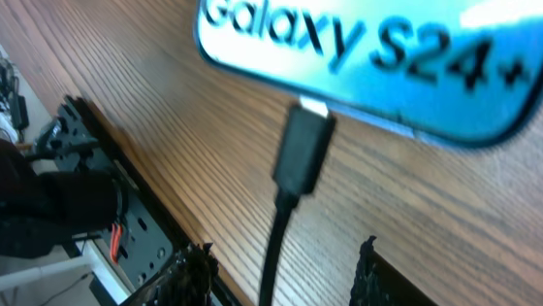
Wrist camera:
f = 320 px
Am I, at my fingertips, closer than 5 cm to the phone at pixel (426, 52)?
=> no
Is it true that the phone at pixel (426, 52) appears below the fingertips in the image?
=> no
